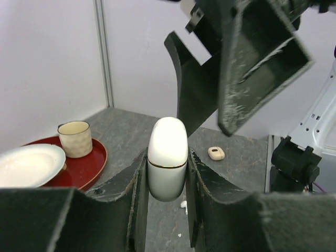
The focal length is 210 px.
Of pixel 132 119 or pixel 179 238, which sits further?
pixel 132 119

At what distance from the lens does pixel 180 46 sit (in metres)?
0.228

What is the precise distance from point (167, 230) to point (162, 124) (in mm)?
363

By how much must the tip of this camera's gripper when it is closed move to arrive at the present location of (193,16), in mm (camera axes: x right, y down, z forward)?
(25, -132, 60)

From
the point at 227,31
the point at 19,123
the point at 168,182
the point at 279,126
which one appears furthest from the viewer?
the point at 279,126

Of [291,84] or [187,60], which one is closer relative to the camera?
[187,60]

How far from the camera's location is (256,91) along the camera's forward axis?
0.142 m

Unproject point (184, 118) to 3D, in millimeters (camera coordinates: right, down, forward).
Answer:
(14, -8, 215)

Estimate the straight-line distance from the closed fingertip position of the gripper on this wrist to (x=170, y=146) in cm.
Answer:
3.8

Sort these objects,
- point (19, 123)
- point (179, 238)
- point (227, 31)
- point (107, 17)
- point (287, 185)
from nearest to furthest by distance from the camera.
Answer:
1. point (227, 31)
2. point (179, 238)
3. point (287, 185)
4. point (19, 123)
5. point (107, 17)

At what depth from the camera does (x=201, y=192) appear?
0.077 meters

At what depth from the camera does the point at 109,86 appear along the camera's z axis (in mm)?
969

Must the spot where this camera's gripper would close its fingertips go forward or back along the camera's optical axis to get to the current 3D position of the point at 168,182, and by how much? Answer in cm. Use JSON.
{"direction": "back", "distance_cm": 3.6}

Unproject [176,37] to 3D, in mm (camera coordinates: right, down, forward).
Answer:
(6, -100, 228)

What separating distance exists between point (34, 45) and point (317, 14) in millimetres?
845

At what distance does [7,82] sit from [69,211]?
29.08 inches

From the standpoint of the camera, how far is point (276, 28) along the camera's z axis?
0.143 meters

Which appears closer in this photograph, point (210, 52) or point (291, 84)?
point (210, 52)

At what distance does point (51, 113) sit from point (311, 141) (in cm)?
79.7

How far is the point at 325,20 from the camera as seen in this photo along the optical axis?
0.569 meters

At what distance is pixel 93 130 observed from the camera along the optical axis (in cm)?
77.8

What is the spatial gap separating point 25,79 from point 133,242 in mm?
743

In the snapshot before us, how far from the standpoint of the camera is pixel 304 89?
66.0cm

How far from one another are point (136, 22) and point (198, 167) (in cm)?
82.3

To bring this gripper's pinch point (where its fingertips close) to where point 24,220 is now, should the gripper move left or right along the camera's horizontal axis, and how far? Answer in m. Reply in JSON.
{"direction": "left", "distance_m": 0.021}

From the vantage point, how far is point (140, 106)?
0.954m

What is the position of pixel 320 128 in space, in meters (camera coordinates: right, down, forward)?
(0.300, 0.003, 0.408)
